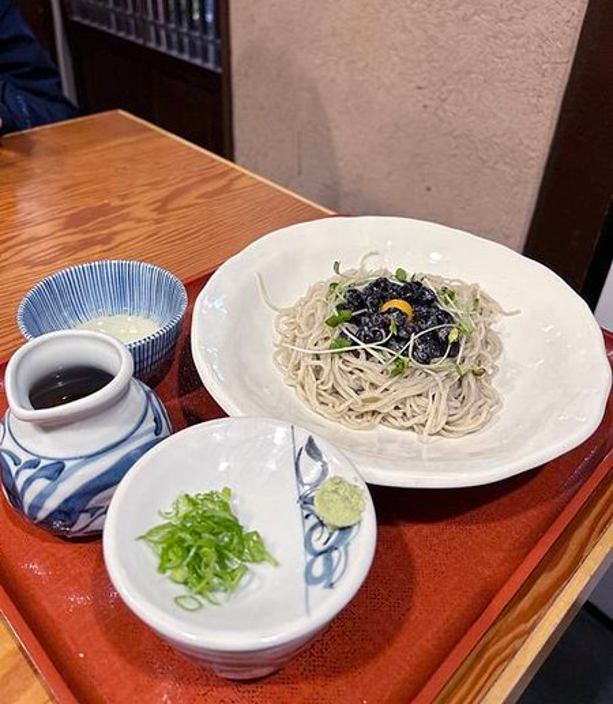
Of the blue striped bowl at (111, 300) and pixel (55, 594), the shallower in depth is pixel (55, 594).
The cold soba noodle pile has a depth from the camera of 63.2 centimetres.
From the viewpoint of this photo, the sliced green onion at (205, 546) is 47.6 centimetres away.
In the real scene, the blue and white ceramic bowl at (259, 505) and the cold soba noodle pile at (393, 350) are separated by 16.1 centimetres, point to point.
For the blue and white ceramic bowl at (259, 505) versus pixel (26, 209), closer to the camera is the blue and white ceramic bowl at (259, 505).
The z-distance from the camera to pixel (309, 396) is 61.9 centimetres.
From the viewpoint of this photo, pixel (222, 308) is 63.3 centimetres away.
